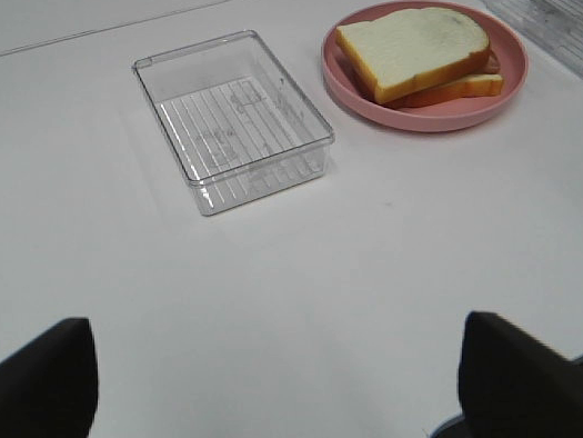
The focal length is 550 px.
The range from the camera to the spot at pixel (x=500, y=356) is 10 cm.
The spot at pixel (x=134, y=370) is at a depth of 38 cm.
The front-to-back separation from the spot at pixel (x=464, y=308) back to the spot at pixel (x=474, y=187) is 8 cm.
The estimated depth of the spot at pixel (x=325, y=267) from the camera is 44 cm.
